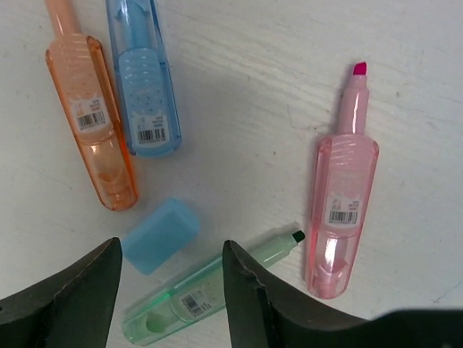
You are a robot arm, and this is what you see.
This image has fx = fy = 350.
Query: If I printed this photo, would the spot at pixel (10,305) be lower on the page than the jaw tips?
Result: yes
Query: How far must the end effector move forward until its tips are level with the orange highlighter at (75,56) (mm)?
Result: 73mm
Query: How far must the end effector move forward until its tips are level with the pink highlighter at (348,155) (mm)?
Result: 40mm
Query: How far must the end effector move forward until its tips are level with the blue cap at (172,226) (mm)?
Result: 25mm
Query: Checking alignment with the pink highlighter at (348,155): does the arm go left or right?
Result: right
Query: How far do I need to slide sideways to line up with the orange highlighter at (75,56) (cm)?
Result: 4.5cm left
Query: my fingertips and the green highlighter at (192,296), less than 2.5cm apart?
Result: no
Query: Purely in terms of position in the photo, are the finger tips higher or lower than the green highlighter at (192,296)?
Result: higher
